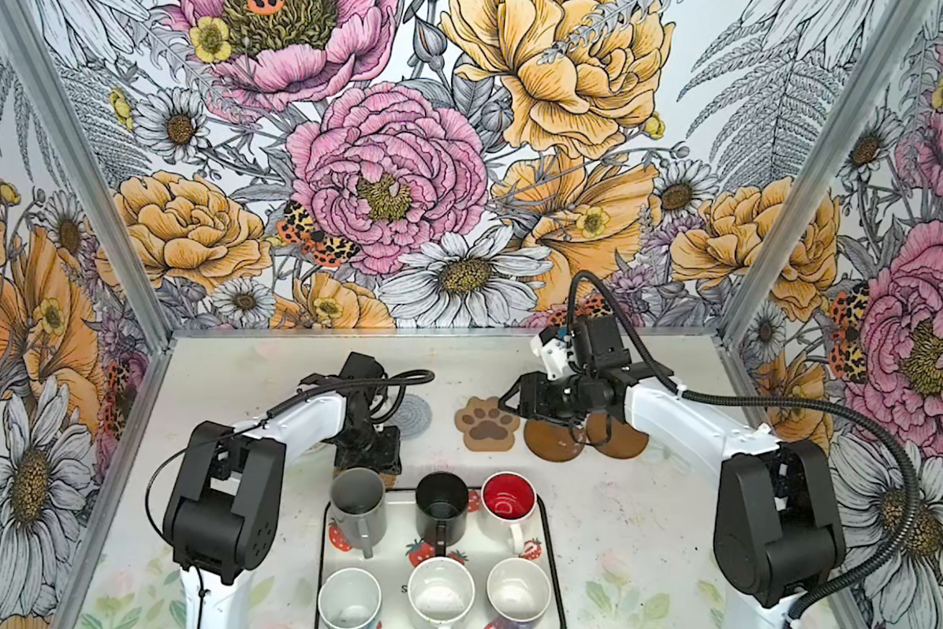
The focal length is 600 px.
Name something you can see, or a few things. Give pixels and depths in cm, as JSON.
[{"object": "black mug", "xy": [441, 497], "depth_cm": 93.6}]
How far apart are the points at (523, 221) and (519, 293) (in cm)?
16.5
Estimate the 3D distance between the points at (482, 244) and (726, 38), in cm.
47.8
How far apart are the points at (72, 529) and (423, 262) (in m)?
0.764
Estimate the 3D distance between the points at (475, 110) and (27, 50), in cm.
64.5
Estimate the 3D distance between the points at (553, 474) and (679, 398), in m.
0.402
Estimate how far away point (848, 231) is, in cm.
96.3
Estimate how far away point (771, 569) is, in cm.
52.1
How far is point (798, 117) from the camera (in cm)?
95.1
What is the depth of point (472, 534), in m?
0.955
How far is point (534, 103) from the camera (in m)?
0.938
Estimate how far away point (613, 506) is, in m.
0.993
